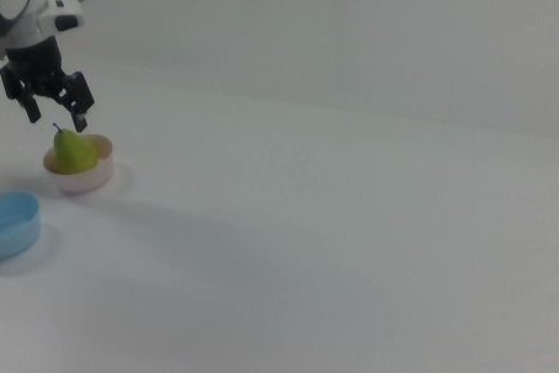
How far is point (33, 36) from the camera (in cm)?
106.6
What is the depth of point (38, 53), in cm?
109.0
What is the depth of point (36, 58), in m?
1.093
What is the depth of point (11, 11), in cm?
97.0
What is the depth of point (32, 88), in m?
1.161
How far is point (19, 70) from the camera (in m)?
1.106
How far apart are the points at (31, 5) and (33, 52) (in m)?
0.073
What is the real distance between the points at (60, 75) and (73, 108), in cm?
5.5
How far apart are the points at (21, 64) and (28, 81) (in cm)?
5.2
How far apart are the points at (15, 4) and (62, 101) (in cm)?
20.6
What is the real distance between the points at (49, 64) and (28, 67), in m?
0.031
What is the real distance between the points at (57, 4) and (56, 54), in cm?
7.7
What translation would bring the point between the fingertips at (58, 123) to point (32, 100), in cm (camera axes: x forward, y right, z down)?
0.0, -4.2, -3.8
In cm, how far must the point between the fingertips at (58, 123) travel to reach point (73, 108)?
7.3
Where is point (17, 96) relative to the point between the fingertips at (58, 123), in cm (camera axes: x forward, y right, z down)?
-0.8, -6.3, -4.3
